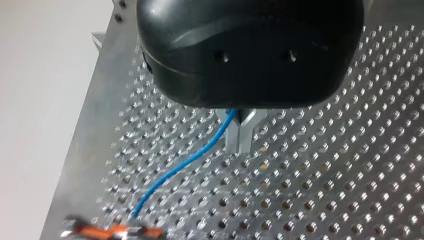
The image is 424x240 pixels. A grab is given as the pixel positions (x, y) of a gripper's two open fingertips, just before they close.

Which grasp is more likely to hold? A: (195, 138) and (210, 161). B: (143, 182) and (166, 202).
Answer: B

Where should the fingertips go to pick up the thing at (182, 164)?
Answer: [[162, 167], [176, 190]]

